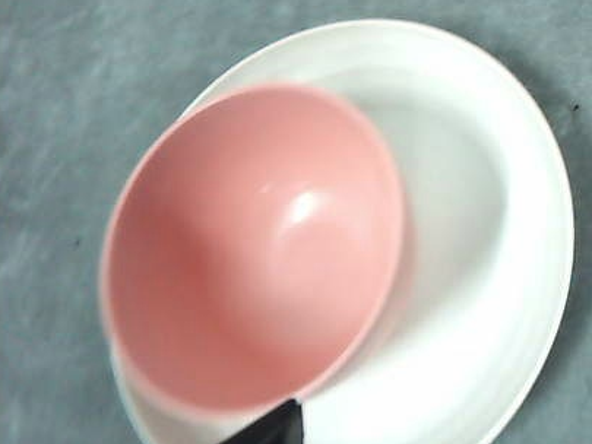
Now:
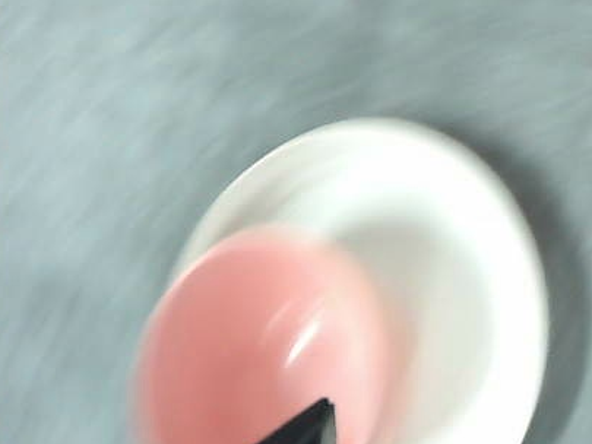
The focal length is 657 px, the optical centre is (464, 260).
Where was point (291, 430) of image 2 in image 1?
on the gripper
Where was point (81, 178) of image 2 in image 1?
out of view
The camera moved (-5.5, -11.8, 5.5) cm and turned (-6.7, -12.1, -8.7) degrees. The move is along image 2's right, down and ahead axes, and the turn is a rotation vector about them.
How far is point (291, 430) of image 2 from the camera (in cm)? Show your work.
Match in image 1: it moves with the camera, so can't triangulate
Estimated depth ≈ 10.7 cm
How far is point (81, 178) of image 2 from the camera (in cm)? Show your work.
Match in image 1: out of view, so can't triangulate
Estimated depth ≈ 42.7 cm
